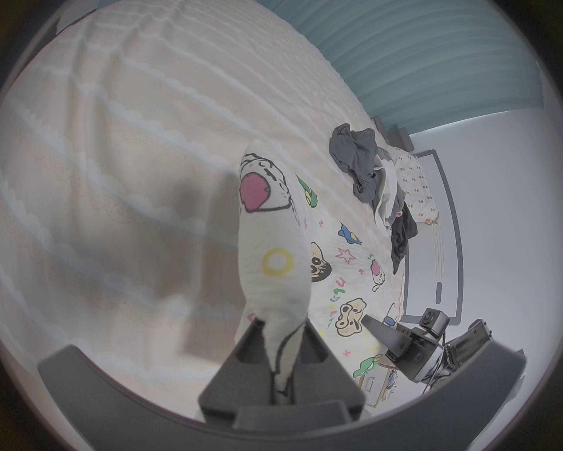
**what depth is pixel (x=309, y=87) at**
346 mm

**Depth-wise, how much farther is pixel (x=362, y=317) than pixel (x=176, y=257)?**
21 mm

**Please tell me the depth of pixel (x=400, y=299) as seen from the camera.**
800 mm

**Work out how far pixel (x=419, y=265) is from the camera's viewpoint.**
888 mm

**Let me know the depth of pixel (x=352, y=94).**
732 mm

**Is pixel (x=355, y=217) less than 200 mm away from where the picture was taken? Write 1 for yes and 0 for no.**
0

